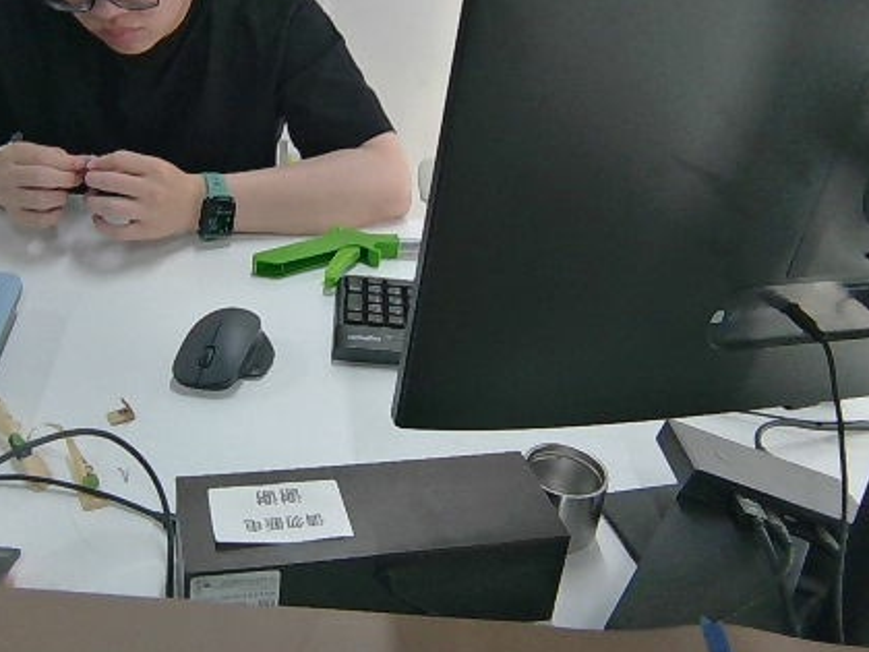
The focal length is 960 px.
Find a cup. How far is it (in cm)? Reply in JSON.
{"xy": [574, 481], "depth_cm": 66.4}
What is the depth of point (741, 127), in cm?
47.2
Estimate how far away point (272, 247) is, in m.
1.020
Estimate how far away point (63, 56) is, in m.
1.110
